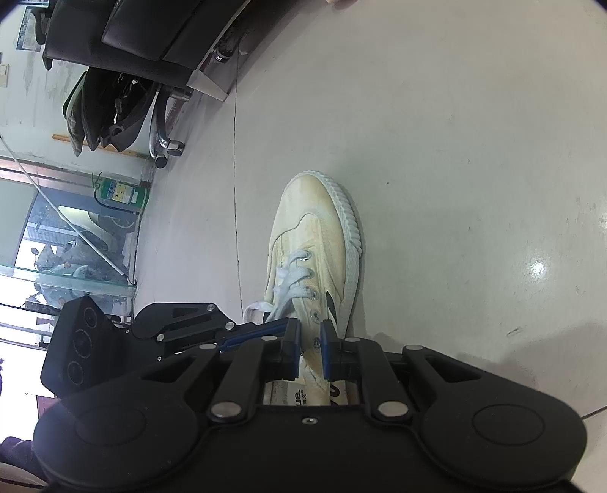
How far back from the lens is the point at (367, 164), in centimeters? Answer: Approximately 22.4 cm
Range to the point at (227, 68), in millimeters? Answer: Approximately 733 mm
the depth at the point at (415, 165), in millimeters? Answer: Approximately 187 mm
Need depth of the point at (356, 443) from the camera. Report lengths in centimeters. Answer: Approximately 4.7 cm
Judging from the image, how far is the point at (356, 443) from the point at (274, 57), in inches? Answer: Approximately 23.4 in
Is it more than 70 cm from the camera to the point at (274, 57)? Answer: Nope
